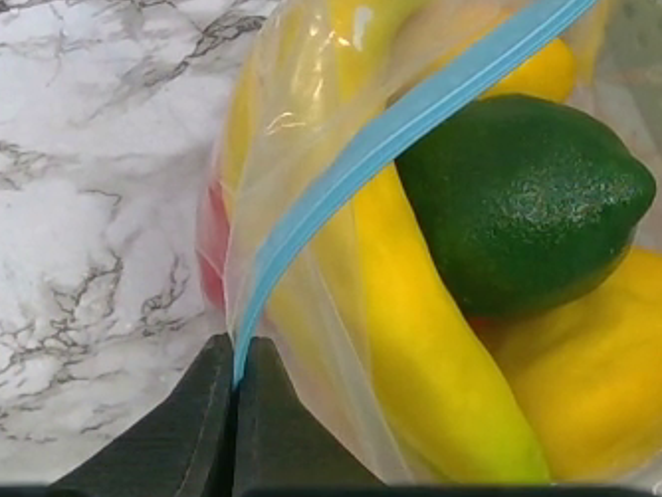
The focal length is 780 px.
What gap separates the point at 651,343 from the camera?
22.2 cm

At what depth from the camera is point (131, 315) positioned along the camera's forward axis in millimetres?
317

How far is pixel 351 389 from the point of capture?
18.8cm

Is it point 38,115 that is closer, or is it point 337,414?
point 337,414

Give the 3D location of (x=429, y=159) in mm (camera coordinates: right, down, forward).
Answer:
(26, -24, 212)

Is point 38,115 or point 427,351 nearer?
point 427,351

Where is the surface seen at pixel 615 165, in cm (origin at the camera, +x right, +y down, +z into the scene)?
(7.5, -2.2, 21.0)

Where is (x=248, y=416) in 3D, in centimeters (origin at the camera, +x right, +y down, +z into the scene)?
(-1.1, 2.2, 10.0)

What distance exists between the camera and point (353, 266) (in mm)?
188

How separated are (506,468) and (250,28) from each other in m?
0.23

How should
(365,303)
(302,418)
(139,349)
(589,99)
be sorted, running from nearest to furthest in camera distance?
(302,418) < (365,303) < (139,349) < (589,99)

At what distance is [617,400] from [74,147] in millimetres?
230

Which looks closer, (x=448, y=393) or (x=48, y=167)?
(x=448, y=393)

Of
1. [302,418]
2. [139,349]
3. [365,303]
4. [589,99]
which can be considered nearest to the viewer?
[302,418]

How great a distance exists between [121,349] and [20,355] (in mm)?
40

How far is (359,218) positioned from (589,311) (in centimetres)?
8.2

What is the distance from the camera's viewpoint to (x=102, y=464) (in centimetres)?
8.3

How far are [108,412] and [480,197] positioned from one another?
18.4cm

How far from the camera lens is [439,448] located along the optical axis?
195 millimetres

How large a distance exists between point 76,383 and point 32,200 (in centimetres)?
7.8

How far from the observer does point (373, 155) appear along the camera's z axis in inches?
5.01

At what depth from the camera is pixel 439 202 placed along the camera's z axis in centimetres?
20.8

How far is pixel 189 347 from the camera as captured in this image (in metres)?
0.32
